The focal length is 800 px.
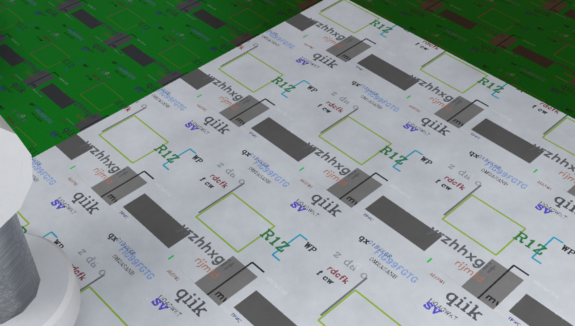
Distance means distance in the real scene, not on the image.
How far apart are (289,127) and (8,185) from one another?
0.37m

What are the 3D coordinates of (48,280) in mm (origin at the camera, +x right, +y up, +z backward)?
(-202, -99, -676)

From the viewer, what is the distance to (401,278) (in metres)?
0.71

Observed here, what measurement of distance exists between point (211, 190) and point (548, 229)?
1.073 feet

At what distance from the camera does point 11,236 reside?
2.002 feet

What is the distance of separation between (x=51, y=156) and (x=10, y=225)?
0.793 ft

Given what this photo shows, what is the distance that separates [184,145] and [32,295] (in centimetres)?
24.9

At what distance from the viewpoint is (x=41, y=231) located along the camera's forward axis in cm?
76.3

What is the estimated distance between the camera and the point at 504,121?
0.87 meters

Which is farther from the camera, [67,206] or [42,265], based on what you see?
[67,206]

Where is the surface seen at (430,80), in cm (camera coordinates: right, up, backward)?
(16.4, 9.5, -92.2)

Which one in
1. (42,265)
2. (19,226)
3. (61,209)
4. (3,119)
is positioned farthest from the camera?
(61,209)

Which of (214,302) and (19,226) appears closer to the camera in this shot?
(19,226)

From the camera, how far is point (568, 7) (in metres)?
2.19

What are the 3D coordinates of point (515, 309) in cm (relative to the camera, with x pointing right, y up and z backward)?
(19.6, -12.6, -68.8)

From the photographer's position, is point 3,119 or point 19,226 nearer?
point 3,119

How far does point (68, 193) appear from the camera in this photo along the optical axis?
0.80 m

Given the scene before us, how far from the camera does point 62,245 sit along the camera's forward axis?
75.0cm

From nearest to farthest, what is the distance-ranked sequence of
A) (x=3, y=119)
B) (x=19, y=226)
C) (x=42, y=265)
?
(x=3, y=119) < (x=19, y=226) < (x=42, y=265)

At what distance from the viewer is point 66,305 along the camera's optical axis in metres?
0.66

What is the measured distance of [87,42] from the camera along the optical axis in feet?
6.92

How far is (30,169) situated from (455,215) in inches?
15.90

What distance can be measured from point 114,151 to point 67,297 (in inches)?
8.54
